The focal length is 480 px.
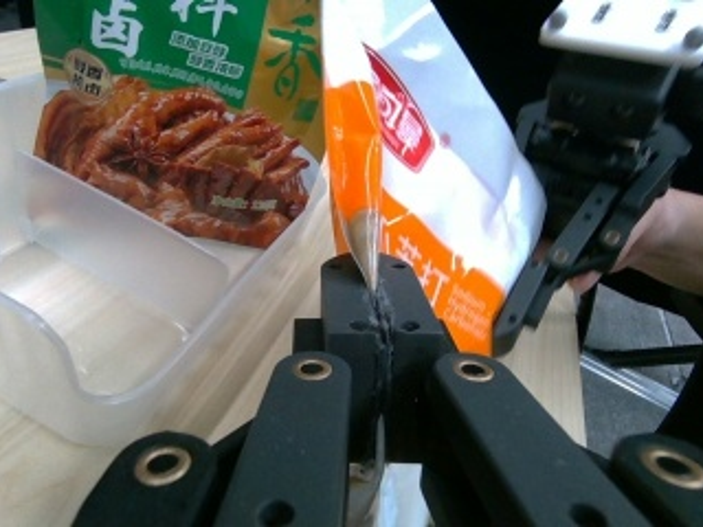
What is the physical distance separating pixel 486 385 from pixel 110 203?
22.3 cm

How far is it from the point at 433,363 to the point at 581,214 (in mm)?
158

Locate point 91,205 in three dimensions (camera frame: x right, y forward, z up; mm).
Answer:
(-136, 241, 30)

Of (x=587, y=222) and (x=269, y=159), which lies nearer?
(x=587, y=222)

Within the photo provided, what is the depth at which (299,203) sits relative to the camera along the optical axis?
31.7 centimetres

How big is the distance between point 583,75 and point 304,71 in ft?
0.44

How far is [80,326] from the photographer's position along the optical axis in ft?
0.78

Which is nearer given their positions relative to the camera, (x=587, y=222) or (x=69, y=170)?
(x=587, y=222)

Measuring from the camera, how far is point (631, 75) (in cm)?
19.3

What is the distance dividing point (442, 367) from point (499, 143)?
13.4 cm

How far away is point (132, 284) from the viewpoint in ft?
0.85

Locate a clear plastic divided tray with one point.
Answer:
(20, 288)

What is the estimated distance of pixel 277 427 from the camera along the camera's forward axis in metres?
0.06

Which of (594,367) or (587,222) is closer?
(587,222)

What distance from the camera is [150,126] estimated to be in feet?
0.81

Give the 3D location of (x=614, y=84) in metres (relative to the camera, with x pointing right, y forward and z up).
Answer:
(0.105, 0.197, 0.072)

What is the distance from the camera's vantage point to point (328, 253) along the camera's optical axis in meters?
0.35

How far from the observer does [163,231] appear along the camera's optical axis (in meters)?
0.23
